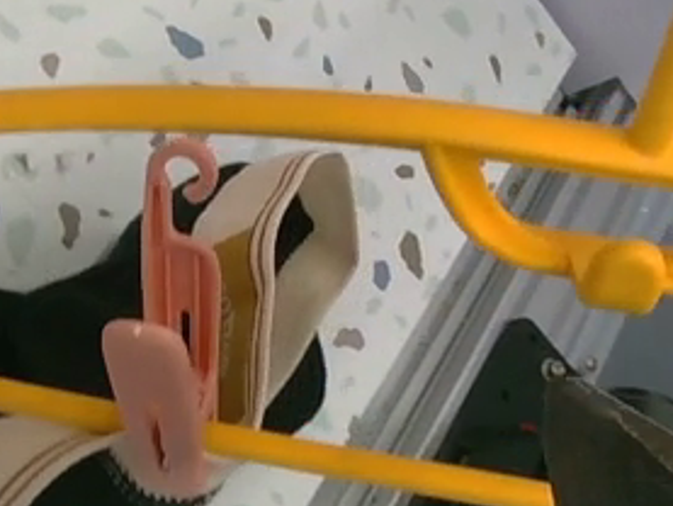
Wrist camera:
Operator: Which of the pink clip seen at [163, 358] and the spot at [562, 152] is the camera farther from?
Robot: The pink clip seen at [163, 358]
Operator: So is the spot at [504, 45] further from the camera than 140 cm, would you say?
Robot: No
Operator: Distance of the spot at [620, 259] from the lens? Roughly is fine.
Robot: 13 cm
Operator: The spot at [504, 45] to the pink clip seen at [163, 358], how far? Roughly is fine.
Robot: 47 cm
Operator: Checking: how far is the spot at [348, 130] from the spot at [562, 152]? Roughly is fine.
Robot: 3 cm
